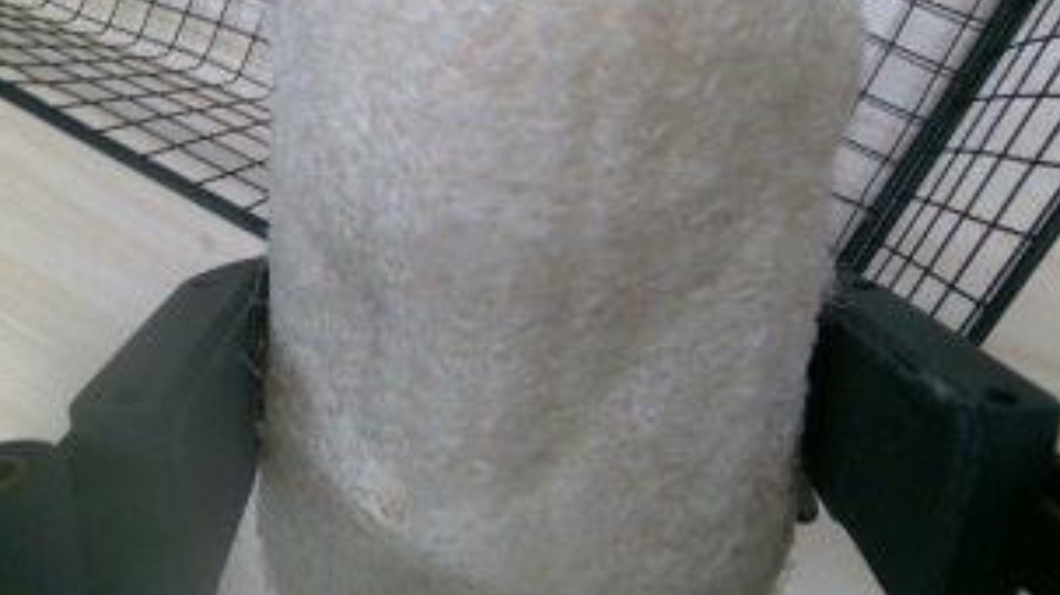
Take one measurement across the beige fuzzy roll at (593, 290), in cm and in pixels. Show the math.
Actual size ≈ 5.5 cm
Edges: (273, 281), (819, 298)
Size in the image = √((819 - 273)² + (298 - 281)²) = 546 px
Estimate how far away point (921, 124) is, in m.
0.192
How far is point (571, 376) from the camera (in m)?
0.070
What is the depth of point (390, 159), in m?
0.066
